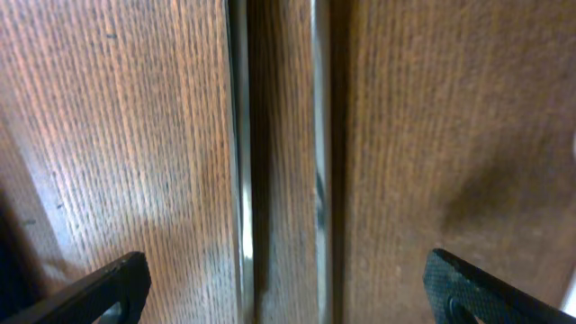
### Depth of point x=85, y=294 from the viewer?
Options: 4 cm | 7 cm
7 cm

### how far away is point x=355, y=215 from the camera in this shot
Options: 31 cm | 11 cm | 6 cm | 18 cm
11 cm

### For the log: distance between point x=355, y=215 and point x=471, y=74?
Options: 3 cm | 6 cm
6 cm

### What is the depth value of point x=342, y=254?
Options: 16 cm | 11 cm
11 cm

